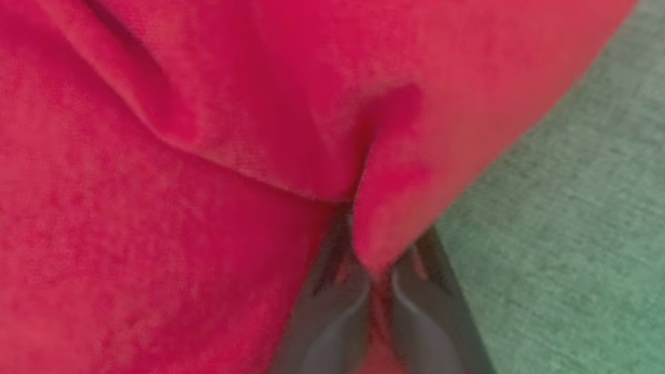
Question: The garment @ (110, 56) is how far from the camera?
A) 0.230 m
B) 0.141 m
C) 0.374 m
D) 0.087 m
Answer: D

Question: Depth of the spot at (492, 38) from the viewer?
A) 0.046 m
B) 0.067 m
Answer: B

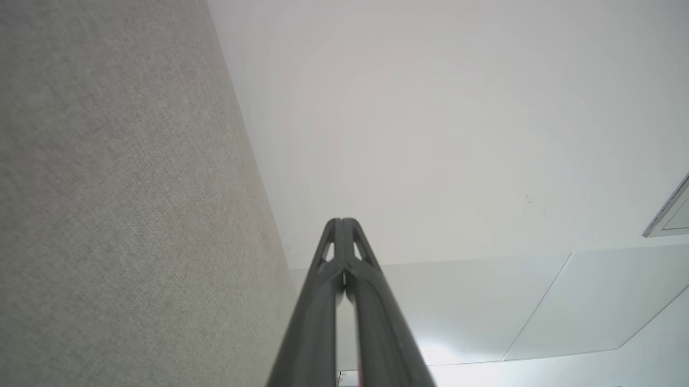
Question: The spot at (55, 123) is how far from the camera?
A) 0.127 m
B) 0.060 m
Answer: A

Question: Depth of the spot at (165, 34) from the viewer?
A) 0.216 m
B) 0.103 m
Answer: A

